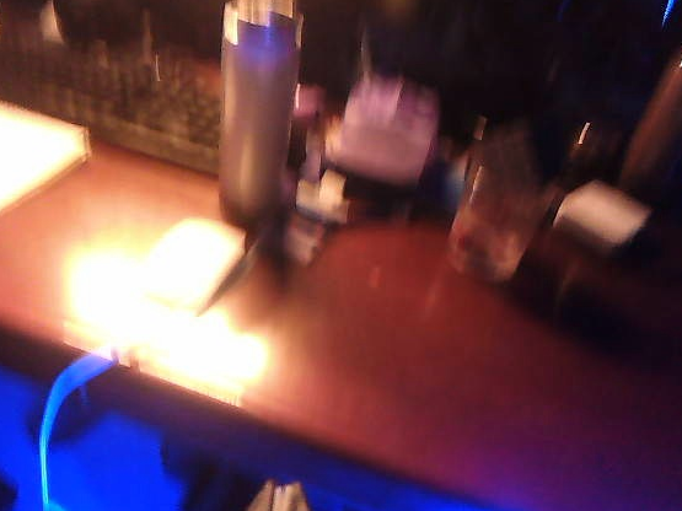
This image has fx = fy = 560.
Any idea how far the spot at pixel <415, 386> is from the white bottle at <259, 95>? 27.7 centimeters.
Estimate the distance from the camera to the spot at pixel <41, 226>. 49.1 centimeters.
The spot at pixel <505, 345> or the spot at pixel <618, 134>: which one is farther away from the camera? The spot at pixel <618, 134>.
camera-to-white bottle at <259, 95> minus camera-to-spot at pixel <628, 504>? 12.6 centimeters.
